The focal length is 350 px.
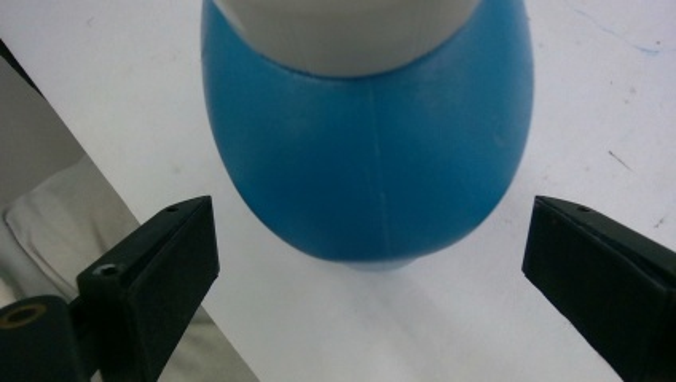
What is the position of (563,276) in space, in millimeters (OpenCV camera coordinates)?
(55, 21, 84)

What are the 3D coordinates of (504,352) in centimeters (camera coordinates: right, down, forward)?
(9.0, 8.6, 18.4)

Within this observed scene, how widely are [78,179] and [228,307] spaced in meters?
0.299

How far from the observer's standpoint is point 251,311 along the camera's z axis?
20.2 centimetres

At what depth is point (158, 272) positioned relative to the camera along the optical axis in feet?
0.227

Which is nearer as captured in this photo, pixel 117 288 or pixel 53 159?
pixel 117 288

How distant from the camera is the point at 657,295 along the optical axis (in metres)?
0.061

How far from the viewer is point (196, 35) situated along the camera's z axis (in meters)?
0.246

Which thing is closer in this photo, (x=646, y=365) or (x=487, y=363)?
(x=646, y=365)

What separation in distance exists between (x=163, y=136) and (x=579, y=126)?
0.862 feet

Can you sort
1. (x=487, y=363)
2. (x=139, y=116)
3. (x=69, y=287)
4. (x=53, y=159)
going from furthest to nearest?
(x=53, y=159), (x=69, y=287), (x=139, y=116), (x=487, y=363)

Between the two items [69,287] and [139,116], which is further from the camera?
[69,287]

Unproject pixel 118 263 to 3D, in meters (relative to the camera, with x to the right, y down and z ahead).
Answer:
(-0.041, 0.013, 0.064)

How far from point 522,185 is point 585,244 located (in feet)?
0.444

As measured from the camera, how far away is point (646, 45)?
0.210 m

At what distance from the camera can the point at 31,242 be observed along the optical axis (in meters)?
0.353

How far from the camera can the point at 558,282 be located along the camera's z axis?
0.085m

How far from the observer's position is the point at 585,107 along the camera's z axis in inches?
8.10

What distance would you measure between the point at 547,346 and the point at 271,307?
15.2 centimetres

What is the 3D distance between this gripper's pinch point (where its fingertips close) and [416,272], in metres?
0.099

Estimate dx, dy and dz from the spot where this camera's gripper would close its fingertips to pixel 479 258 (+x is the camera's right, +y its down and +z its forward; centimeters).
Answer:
(7.1, 3.0, 8.2)

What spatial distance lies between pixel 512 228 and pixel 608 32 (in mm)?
140

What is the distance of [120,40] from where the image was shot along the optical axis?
25.3 centimetres

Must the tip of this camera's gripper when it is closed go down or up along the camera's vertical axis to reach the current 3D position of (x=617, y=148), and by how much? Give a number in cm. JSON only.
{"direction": "up", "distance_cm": 3.3}

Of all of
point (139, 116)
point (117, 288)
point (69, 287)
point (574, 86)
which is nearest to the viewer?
point (117, 288)

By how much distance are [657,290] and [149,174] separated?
24.8 cm

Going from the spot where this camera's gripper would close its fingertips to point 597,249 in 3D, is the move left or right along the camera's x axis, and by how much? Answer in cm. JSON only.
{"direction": "right", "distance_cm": 4.7}
